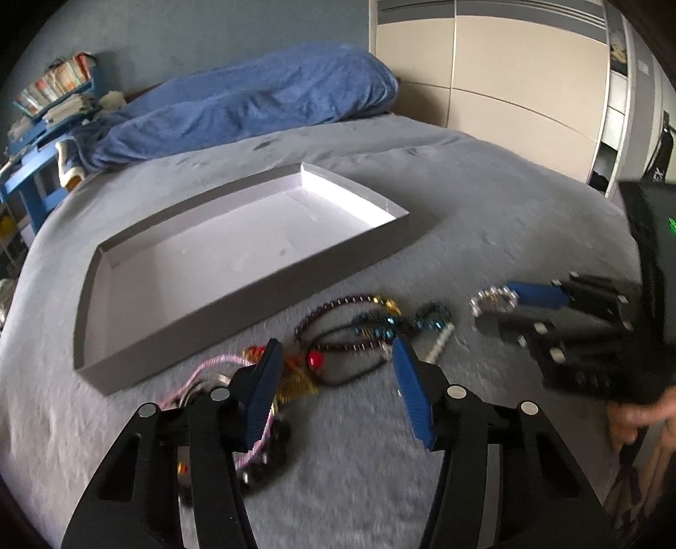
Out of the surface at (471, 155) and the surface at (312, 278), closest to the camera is the surface at (312, 278).
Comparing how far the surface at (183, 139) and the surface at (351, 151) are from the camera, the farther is the surface at (183, 139).
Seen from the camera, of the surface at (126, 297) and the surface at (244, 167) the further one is the surface at (244, 167).
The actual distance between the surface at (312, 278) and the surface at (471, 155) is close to 55.2 cm.
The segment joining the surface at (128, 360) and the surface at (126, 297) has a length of 10.9 cm.
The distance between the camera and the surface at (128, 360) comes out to 11.8 cm.
